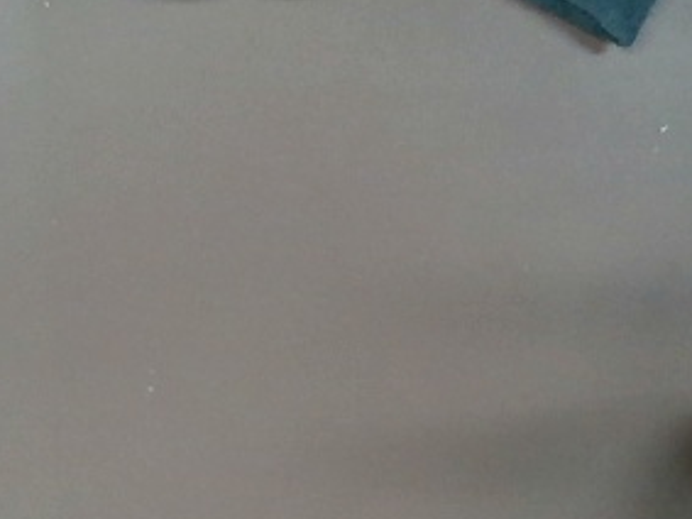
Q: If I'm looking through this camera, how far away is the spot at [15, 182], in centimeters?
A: 49.6
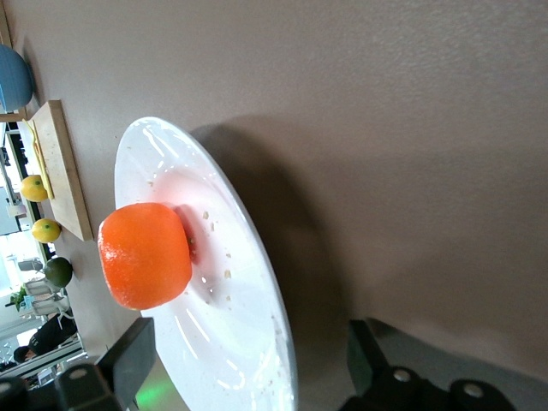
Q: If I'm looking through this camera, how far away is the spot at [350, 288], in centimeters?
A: 14.9
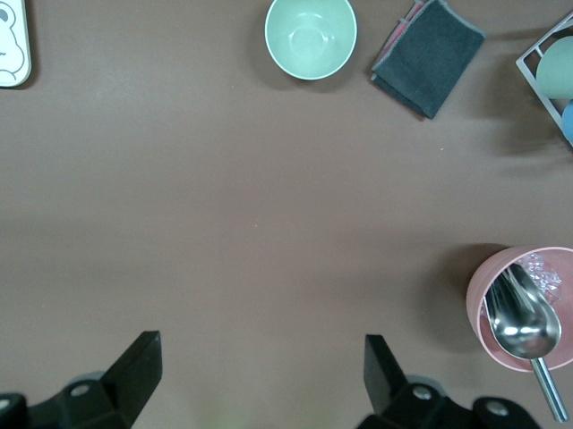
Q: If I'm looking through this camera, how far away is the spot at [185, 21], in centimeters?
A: 48.8
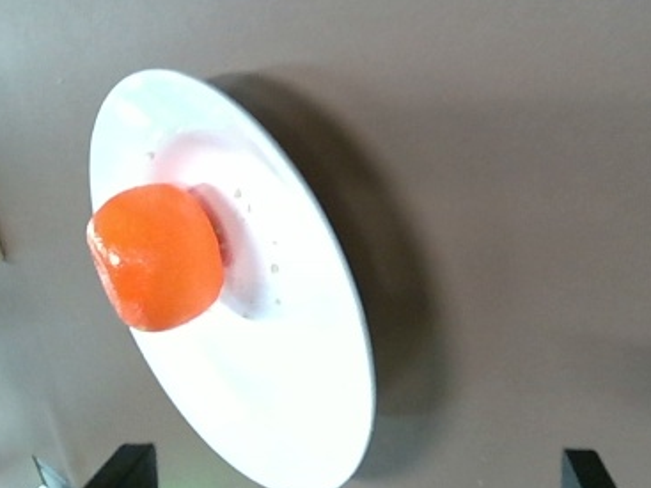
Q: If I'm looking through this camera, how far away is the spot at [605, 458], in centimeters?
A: 23.2
